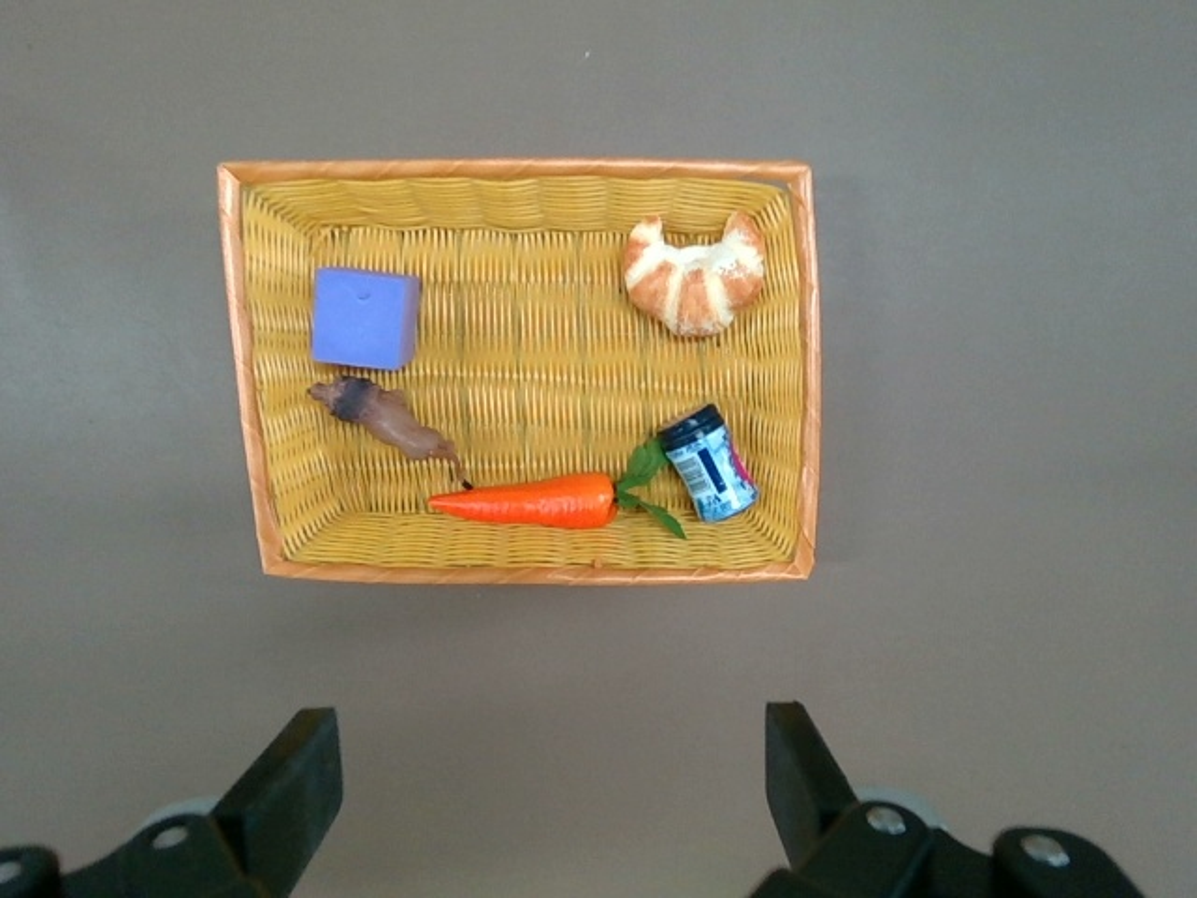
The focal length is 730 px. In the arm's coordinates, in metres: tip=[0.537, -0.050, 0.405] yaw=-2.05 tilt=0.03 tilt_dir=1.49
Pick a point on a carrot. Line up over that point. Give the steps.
Carrot: pixel (575, 500)
Spot straight below the gripper: (600, 462)
Gap right in the picture ≈ -0.017 m
Gap up in the picture ≈ -0.024 m
Picture right, in the arm's axes = (cos(yaw), sin(yaw)) = (cos(-2.05), sin(-2.05)) = (-0.461, -0.887)
Picture up, in the arm's axes = (-sin(yaw), cos(yaw)) = (0.887, -0.461)
Move = gap right × picture right + gap up × picture up = -0.017 × (-0.461, -0.887) + (-0.024) × (0.887, -0.461) = (-0.013, 0.026) m
New position = tip + move = (0.537, -0.050) + (-0.013, 0.026) = (0.524, -0.024) m
Length of the move = √((-0.013)² + 0.026²) = 0.029 m
Already lined up (within 0.02 m)? 0.029 ≥ 0.02, so no
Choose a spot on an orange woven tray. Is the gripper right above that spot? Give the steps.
Orange woven tray: pixel (537, 369)
Spot straight below the gripper: (600, 462)
Gap right in the picture ≈ -0.046 m
Gap up in the picture ≈ 0.072 m
Picture right, in the arm's axes = (cos(yaw), sin(yaw)) = (cos(-2.05), sin(-2.05)) = (-0.461, -0.887)
Picture up, in the arm's axes = (-sin(yaw), cos(yaw)) = (0.887, -0.461)
Move = gap right × picture right + gap up × picture up = -0.046 × (-0.461, -0.887) + 0.072 × (0.887, -0.461) = (0.085, 0.008) m
New position = tip + move = (0.537, -0.050) + (0.085, 0.008) = (0.622, -0.042) m
Length of the move = √(0.085² + 0.008²) = 0.085 m
Lined up (within 0.02 m)? 0.085 ≥ 0.02, so no
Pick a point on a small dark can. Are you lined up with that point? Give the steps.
Small dark can: pixel (696, 440)
Spot straight below the gripper: (600, 462)
Gap right in the picture ≈ 0.070 m
Gap up in the picture ≈ 0.021 m
Picture right, in the arm's axes = (cos(yaw), sin(yaw)) = (cos(-2.05), sin(-2.05)) = (-0.461, -0.887)
Picture up, in the arm's axes = (-sin(yaw), cos(yaw)) = (0.887, -0.461)
Move = gap right × picture right + gap up × picture up = 0.070 × (-0.461, -0.887) + 0.021 × (0.887, -0.461) = (-0.014, -0.072) m
New position = tip + move = (0.537, -0.050) + (-0.014, -0.072) = (0.523, -0.122) m
Length of the move = √((-0.014)² + (-0.072)²) = 0.073 m
Lined up (within 0.02 m)? 0.073 ≥ 0.02, so no
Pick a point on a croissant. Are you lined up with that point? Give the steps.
Croissant: pixel (692, 289)
Spot straight below the gripper: (600, 462)
Gap right in the picture ≈ 0.066 m
Gap up in the picture ≈ 0.126 m
Picture right, in the arm's axes = (cos(yaw), sin(yaw)) = (cos(-2.05), sin(-2.05)) = (-0.461, -0.887)
Picture up, in the arm's axes = (-sin(yaw), cos(yaw)) = (0.887, -0.461)
Move = gap right × picture right + gap up × picture up = 0.066 × (-0.461, -0.887) + 0.126 × (0.887, -0.461) = (0.081, -0.117) m
New position = tip + move = (0.537, -0.050) + (0.081, -0.117) = (0.618, -0.167) m
Length of the move = √(0.081² + (-0.117)²) = 0.142 m
Lined up (within 0.02 m)? 0.142 ≥ 0.02, so no
